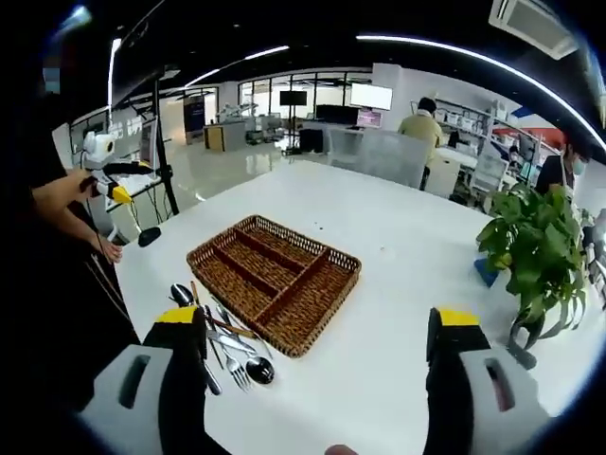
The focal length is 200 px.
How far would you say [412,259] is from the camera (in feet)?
1.706

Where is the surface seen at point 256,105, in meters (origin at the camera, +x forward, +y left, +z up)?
(5.144, 1.739, 3.491)

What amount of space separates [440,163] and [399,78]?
315.7 cm

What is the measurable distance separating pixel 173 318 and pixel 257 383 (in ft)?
0.893

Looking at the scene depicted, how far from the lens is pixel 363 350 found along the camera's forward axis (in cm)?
31.4

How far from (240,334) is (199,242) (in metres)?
0.343

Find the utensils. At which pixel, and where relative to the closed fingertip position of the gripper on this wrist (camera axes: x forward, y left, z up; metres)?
(219, 336), offset (0.179, 0.193, -0.167)

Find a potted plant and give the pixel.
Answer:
(535,251)

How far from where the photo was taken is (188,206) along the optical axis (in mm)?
2399

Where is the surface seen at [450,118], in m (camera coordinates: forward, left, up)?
(3.307, -3.098, 2.345)

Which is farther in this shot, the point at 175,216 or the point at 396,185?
the point at 396,185

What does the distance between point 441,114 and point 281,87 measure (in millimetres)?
4696

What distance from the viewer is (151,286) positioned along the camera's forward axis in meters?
0.371

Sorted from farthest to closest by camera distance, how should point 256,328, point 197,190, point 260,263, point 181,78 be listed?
point 181,78 > point 197,190 > point 260,263 > point 256,328

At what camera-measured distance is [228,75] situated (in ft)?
16.265

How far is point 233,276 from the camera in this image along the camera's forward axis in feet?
1.440

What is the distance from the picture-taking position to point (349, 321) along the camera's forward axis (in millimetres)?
364

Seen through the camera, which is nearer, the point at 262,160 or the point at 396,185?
the point at 396,185

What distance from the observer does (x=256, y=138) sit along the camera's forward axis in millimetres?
5391
